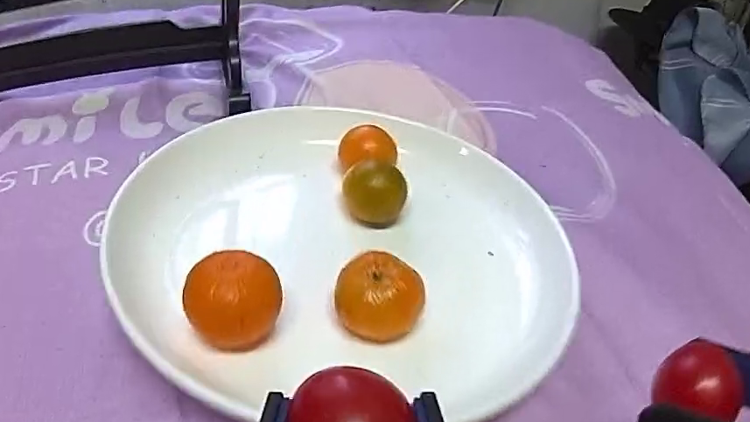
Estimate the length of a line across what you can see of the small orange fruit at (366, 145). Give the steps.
True size: about 3.8 cm
Edges: (337, 152), (394, 140)
Apparent size = sqrt((394 - 337)^2 + (152 - 140)^2) = 58 px
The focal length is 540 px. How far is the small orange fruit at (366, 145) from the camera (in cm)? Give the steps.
Depth = focal length * true size / apparent size = 540 * 3.8 / 58 = 35.4 cm
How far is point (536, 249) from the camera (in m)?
0.307
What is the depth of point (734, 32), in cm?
93.3
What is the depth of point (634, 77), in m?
1.109
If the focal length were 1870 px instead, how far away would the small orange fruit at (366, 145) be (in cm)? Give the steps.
Depth = focal length * true size / apparent size = 1870 * 3.8 / 58 = 122.5 cm
